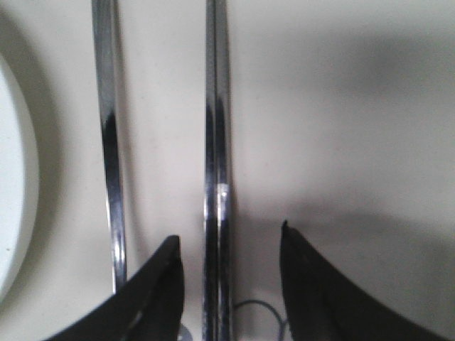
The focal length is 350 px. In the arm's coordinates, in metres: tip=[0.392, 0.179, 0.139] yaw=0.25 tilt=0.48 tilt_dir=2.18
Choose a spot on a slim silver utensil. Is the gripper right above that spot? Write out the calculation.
Slim silver utensil: at (217, 321)
Where the gripper would land: (244, 247)
Offset right in the picture ≈ -0.011 m
Offset up in the picture ≈ -0.028 m
Picture right, in the arm's axes = (cos(yaw), sin(yaw)) = (cos(0.25), sin(0.25)) = (0.969, 0.247)
Picture up, in the arm's axes = (-sin(yaw), cos(yaw)) = (-0.247, 0.969)
Move = offset right × picture right + offset up × picture up = -0.011 × (0.969, 0.247) + (-0.028) × (-0.247, 0.969) = (-0.004, -0.030) m
New position = tip + move = (0.392, 0.179) + (-0.004, -0.030) = (0.388, 0.149) m
Distance to move = √((-0.004)² + (-0.030)²) = 0.030 m
Lined up (within 0.02 m)? 0.030 ≥ 0.02, so no
